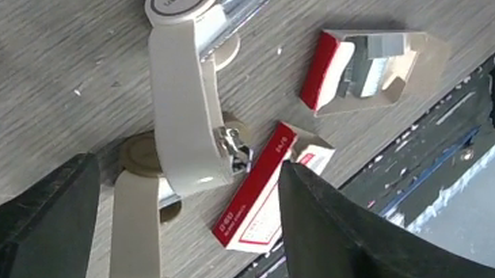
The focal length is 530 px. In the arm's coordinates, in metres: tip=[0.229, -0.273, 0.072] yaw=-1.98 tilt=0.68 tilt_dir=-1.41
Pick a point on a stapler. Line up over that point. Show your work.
Stapler: pixel (198, 8)
Spot straight below the gripper: (186, 165)
Offset right in the image ≈ 0.026 m
Offset up in the image ≈ 0.031 m
Image right, in the arm's axes = (cos(yaw), sin(yaw)) = (cos(-1.98), sin(-1.98)) = (-0.398, -0.917)
Image up, in the arm's axes = (-sin(yaw), cos(yaw)) = (0.917, -0.398)
Move = offset right × image right + offset up × image up = 0.026 × (-0.398, -0.917) + 0.031 × (0.917, -0.398) = (0.018, -0.036) m
New position = tip + move = (0.229, -0.273) + (0.018, -0.036) = (0.247, -0.309) m
Distance to move = √(0.018² + (-0.036)²) = 0.040 m
Lined up to begin with (within 0.02 m)? 0.040 ≥ 0.02, so no
